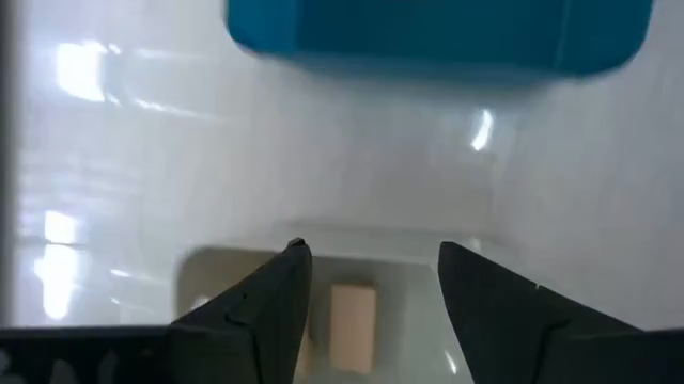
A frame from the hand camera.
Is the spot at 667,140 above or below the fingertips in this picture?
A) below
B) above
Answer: B)
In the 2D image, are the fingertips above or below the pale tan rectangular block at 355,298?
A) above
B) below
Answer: A)
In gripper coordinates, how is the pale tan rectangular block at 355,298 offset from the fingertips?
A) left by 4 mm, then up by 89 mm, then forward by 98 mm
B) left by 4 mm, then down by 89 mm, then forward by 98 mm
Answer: B)
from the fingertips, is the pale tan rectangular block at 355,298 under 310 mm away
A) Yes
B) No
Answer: A)
